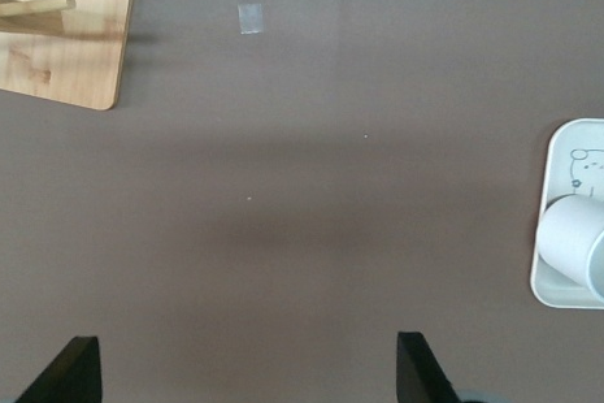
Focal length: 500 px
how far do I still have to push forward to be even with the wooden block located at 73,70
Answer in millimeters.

377 millimeters

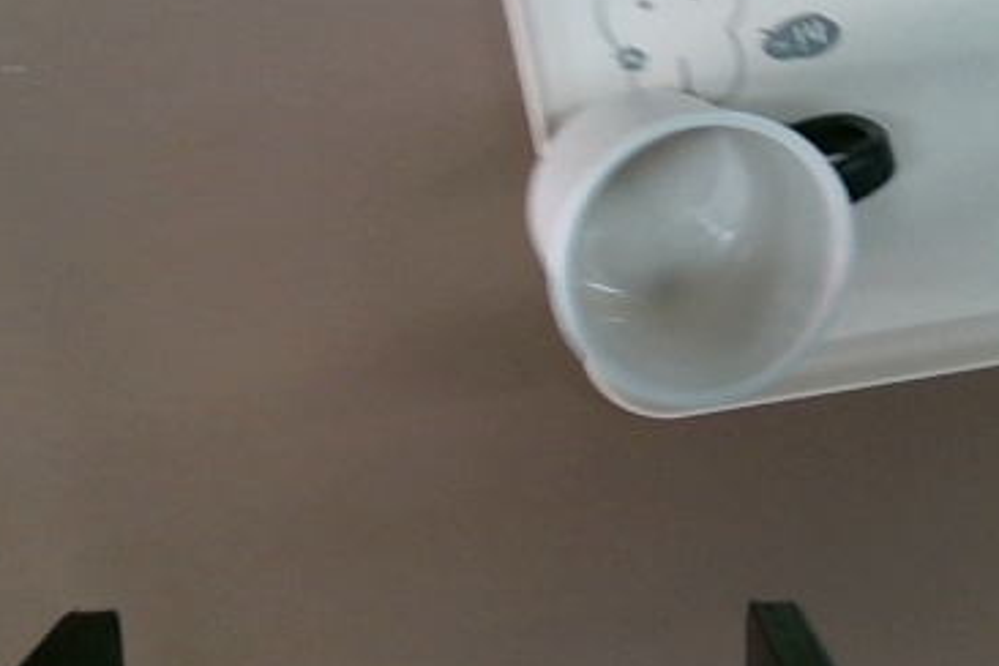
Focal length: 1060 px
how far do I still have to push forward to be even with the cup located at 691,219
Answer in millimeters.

254 millimeters

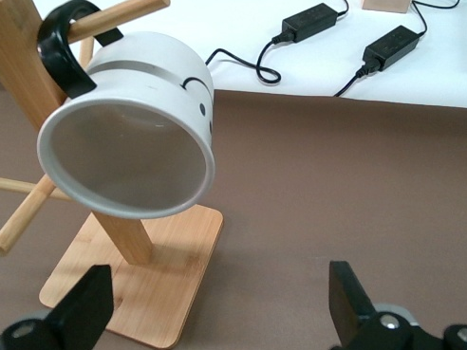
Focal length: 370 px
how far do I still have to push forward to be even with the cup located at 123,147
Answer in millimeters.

85 millimeters

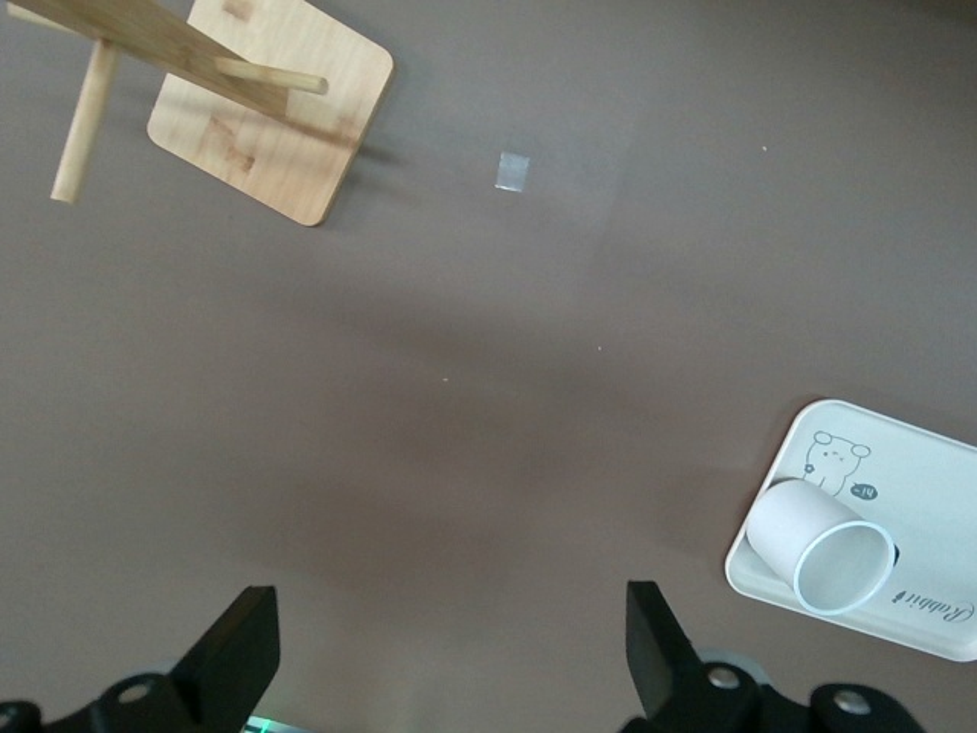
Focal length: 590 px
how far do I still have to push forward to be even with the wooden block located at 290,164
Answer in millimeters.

355 millimeters

